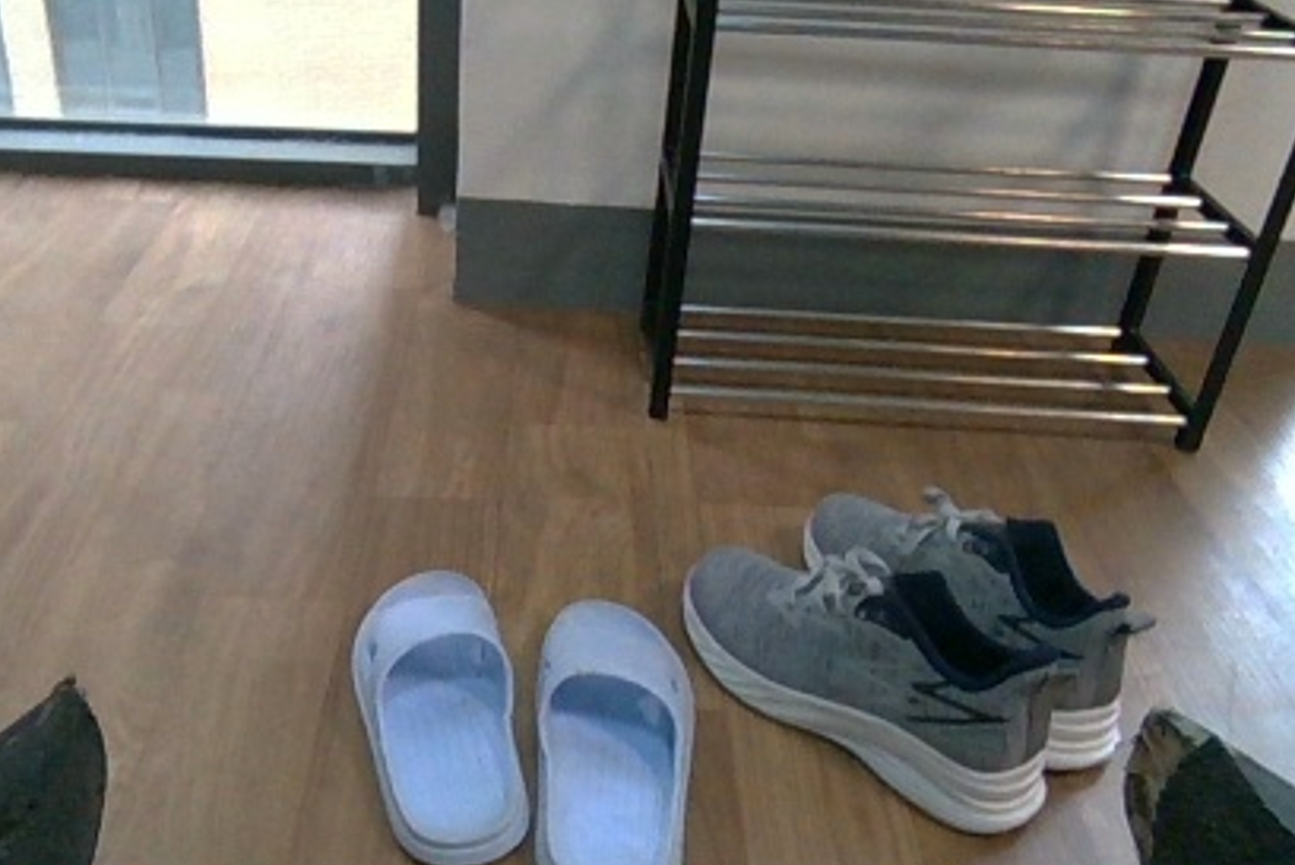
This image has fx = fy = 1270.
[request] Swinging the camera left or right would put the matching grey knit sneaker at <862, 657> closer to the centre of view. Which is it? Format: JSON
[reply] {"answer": "right"}
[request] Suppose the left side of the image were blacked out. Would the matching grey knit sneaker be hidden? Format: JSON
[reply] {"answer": "no"}
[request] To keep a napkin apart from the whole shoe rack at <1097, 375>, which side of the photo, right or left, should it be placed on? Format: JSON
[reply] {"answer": "left"}
